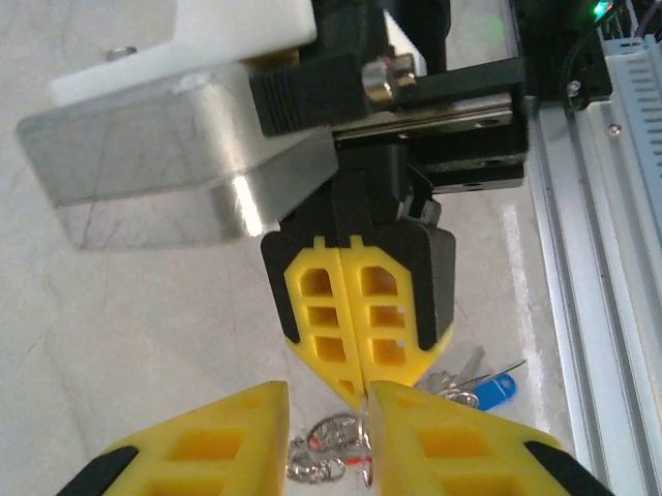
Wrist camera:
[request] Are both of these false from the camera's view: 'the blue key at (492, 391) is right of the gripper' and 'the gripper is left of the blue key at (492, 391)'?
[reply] No.
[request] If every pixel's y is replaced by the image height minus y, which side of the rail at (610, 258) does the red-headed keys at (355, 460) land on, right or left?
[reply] Left.
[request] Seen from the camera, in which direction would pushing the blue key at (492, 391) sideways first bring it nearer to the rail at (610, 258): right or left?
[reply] Right.
